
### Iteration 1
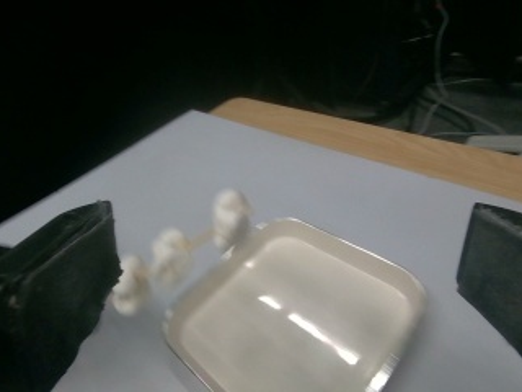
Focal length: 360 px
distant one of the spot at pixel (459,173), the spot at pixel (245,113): The spot at pixel (245,113).
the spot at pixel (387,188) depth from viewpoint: 353 millimetres.
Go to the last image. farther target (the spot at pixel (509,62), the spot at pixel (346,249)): The spot at pixel (509,62).
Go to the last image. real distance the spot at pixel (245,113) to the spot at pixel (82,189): 280 millimetres.

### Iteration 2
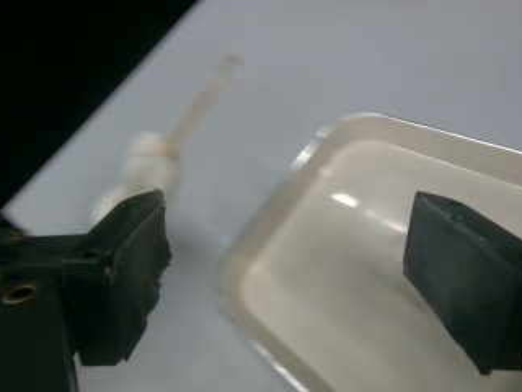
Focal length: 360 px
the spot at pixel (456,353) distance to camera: 156 millimetres.
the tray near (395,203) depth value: 204 millimetres.

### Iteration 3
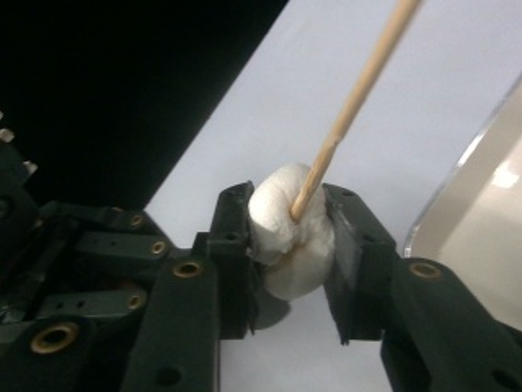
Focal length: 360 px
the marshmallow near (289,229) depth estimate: 92 millimetres.
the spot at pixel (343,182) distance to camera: 239 millimetres.

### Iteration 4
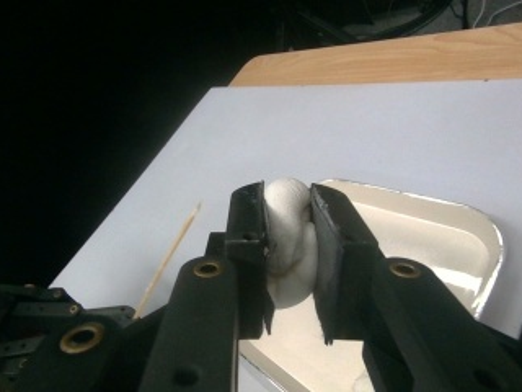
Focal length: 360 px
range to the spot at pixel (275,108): 435 millimetres.
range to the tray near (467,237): 224 millimetres.
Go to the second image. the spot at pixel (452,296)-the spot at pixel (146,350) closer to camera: The spot at pixel (452,296).
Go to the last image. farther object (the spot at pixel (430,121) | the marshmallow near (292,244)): The spot at pixel (430,121).
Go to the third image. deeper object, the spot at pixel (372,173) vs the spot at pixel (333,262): The spot at pixel (372,173).
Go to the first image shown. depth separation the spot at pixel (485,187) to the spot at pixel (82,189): 118 millimetres.
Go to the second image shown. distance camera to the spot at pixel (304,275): 205 millimetres.
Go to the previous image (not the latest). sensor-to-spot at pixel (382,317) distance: 82 millimetres.
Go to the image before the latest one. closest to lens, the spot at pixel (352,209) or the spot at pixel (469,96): The spot at pixel (352,209).
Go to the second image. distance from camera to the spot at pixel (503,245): 76 millimetres.
